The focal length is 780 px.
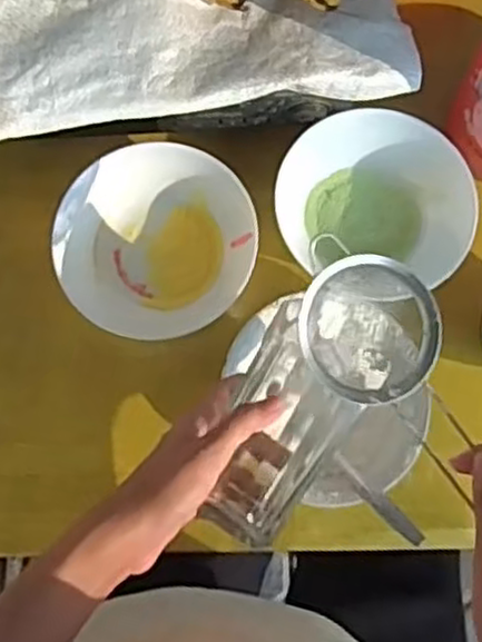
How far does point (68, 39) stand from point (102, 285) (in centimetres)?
18.5

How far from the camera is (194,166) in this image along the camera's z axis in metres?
0.590

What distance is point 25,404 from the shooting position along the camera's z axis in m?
0.579

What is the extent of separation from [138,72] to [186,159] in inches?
4.36

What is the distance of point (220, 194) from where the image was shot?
1.933ft

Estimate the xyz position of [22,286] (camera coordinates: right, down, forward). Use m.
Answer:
(-0.168, -0.029, 0.601)

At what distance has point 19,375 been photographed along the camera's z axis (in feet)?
1.931

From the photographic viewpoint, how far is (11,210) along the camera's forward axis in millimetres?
611

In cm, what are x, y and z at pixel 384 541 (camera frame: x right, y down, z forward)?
(9.5, 14.0, 55.4)

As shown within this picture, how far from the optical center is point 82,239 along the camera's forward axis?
0.582 meters

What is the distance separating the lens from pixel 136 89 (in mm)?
485

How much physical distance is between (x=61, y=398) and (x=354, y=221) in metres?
0.255

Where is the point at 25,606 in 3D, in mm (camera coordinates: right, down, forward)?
(-103, 131, 403)

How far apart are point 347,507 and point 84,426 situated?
0.640 feet

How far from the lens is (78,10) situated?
0.493 meters

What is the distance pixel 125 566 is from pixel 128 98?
27.1 cm

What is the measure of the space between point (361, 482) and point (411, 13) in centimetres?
39.4

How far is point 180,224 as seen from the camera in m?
0.618
